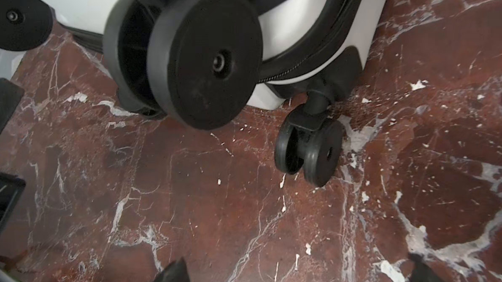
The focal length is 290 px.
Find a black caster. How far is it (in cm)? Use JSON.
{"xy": [310, 135], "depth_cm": 23.4}
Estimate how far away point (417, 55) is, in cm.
28.4
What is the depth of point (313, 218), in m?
0.267
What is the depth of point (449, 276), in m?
0.219
